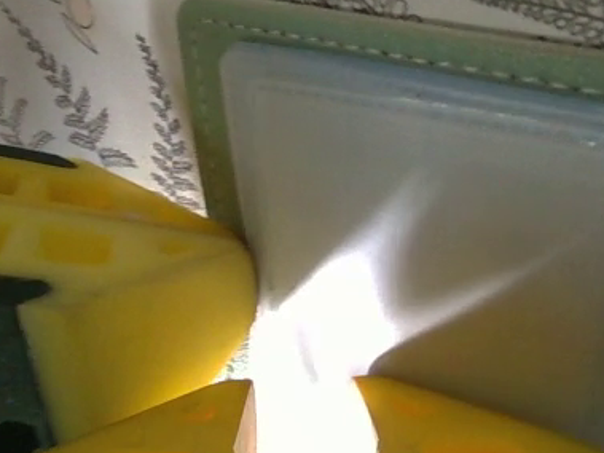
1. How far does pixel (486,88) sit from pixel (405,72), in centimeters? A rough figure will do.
1 centimeter
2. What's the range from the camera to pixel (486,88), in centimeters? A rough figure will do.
7 centimeters
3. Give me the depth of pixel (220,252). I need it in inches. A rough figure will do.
4 inches
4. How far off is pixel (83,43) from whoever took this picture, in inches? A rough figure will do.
4 inches
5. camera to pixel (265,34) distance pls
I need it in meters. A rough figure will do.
0.08 meters
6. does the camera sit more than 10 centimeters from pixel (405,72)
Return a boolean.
false
